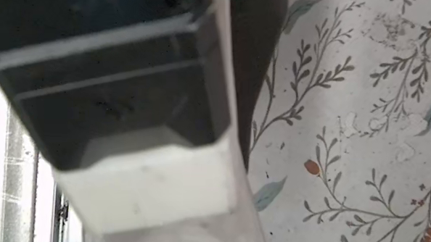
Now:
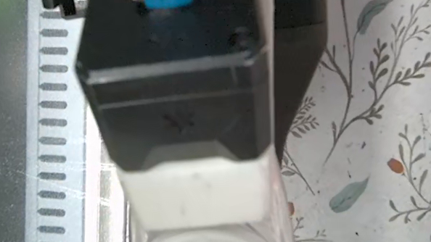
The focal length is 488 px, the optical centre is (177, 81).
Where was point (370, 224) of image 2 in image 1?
[285, 224]
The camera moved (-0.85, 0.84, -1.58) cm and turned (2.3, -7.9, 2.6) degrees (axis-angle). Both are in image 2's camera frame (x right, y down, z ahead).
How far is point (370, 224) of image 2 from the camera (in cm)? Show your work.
Same point in image 1: (285, 224)
Lens distortion: small, but non-square pixels can throw off triangulation
Estimated depth ≈ 30.8 cm
